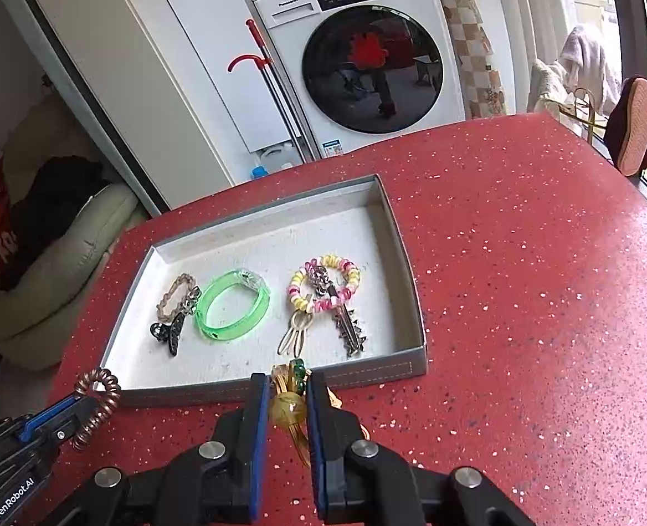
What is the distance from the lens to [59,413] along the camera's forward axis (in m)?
0.149

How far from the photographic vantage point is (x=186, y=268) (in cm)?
39.2

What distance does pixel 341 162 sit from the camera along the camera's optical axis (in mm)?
465

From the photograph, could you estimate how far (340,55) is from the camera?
1018mm

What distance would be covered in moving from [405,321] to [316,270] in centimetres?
9.7

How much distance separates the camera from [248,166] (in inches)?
50.15

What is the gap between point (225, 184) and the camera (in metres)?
1.065

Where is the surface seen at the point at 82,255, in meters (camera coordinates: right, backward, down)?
(-0.688, -0.806, -0.039)

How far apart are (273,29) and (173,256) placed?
947 millimetres

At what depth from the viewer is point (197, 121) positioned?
0.906 metres

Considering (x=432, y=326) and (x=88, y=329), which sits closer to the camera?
(x=432, y=326)

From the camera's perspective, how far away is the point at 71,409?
15.6 centimetres

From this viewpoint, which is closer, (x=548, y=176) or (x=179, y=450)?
(x=179, y=450)

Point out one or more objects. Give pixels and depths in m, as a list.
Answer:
- amber bead charm (287, 408): 0.112 m

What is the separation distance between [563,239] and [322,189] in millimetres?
250

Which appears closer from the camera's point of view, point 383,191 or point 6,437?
point 6,437

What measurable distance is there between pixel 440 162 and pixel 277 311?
0.886 ft

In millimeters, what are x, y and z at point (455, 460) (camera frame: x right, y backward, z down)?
(84, -170, 116)
